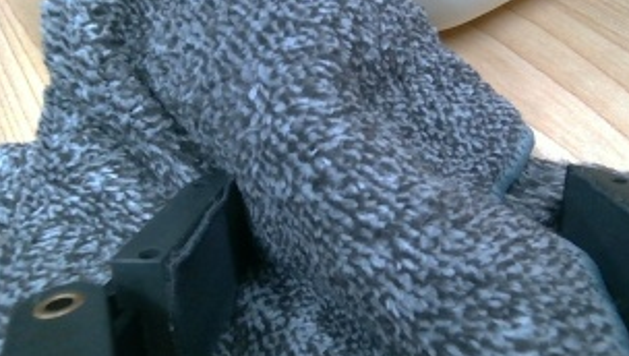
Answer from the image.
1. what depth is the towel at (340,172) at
6.8 centimetres
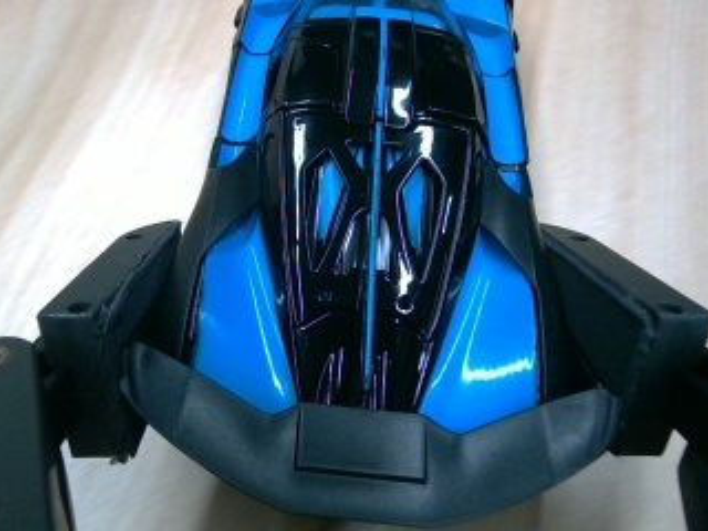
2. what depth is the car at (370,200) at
8.0 centimetres
